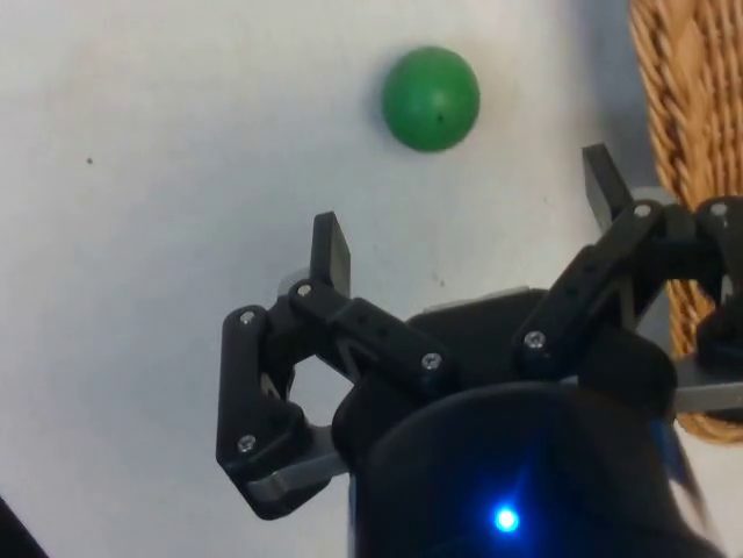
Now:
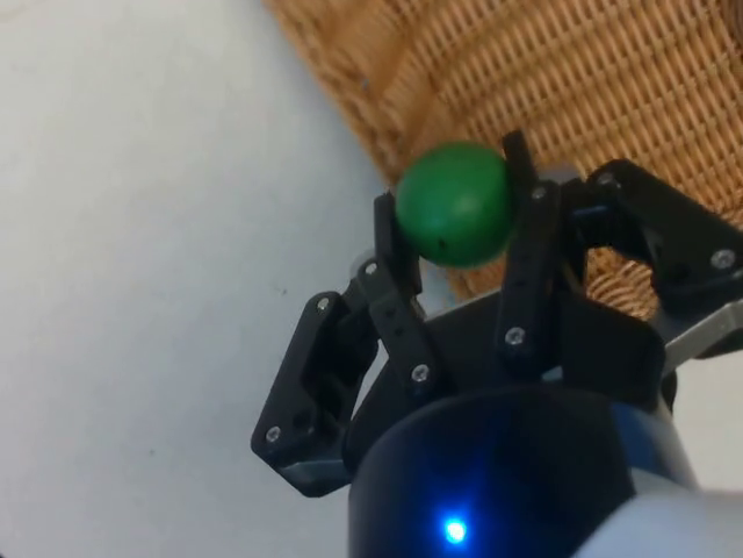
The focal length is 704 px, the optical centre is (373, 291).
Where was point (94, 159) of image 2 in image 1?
[307, 100]
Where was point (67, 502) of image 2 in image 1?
[105, 454]
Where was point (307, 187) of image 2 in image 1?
[518, 181]
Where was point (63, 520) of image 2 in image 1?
[91, 472]
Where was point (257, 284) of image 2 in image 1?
[419, 268]
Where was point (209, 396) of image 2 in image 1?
[314, 372]
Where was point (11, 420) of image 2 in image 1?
[80, 357]
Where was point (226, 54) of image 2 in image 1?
[503, 23]
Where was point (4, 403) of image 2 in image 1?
[79, 338]
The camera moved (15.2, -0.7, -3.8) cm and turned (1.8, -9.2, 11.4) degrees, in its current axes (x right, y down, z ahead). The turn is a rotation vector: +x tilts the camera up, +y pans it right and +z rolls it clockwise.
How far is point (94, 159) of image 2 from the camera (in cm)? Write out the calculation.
Same point in image 1: (307, 100)
Lens distortion: small
Without the rotation = (307, 100) rotated by (-1.8, 9.2, -11.4) degrees = (386, 130)
Disparity in x = 386 - 94 = 292 px
Pixels from centre = 386 - 373 = 13 px
Depth = (focal length * move right - pixels from centre * move ahead) / disparity = (704 * 15.2 - 13 * (-3.8)) / 292 = (10700.8 - (-49.4)) / 292 = 10750.2 / 292 = 36.8 cm
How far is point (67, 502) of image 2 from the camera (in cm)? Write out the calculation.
Same point in image 1: (105, 454)
Lens distortion: small
Without the rotation = (105, 454) rotated by (-1.8, 9.2, -11.4) degrees = (263, 507)
Disparity in x = 263 - 67 = 196 px
Pixels from centre = 263 - 373 = -110 px
Depth = (focal length * move right - pixels from centre * move ahead) / disparity = (704 * 15.2 - (-110) * (-3.8)) / 196 = (10700.8 - 418) / 196 = 10282.8 / 196 = 52.5 cm
